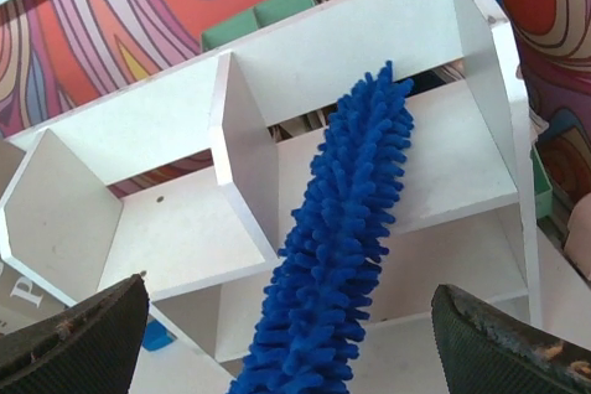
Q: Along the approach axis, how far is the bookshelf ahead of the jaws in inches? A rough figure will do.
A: 8 inches.
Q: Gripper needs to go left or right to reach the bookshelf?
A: Left.
